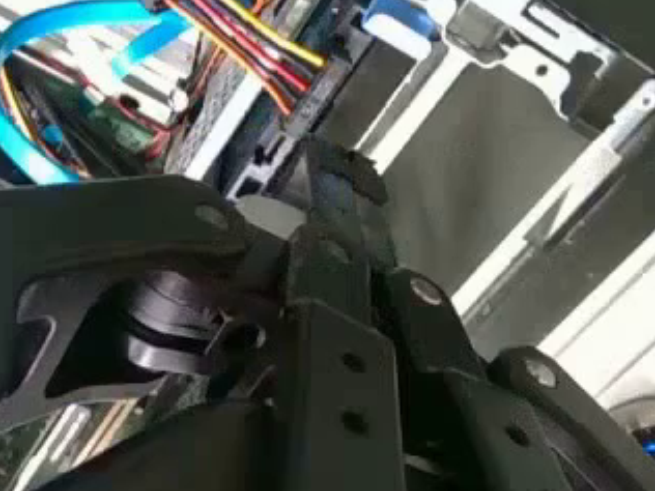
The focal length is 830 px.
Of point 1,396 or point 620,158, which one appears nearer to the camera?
point 1,396

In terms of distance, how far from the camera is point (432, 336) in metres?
0.119

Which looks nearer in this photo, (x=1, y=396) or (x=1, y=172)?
(x=1, y=396)

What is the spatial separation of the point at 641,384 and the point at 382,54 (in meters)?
0.329

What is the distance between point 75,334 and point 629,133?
0.126 metres

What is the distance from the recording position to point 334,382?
8.6cm

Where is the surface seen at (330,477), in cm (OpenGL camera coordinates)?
(0.0, -2.1, -7.3)

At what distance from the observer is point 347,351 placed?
0.303ft

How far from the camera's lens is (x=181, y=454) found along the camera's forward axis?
7.7 centimetres

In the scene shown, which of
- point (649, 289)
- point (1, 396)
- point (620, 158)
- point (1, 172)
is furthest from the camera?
point (649, 289)

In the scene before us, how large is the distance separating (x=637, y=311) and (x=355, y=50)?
0.291 metres

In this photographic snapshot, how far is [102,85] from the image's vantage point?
0.333 m

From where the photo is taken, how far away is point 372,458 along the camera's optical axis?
7.9 cm

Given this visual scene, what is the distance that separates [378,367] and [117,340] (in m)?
0.035

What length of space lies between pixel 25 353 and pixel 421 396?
0.050 m

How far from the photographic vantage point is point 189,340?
0.108 meters

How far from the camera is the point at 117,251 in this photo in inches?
3.73

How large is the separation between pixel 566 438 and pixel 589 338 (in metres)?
0.331

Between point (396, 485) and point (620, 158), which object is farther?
point (620, 158)

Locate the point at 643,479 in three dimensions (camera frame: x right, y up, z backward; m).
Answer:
(0.039, -0.029, -0.106)

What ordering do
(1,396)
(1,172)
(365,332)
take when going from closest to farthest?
(1,396) → (365,332) → (1,172)

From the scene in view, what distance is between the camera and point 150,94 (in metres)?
0.334

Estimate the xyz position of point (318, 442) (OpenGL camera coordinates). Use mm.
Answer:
(-1, -18, -76)
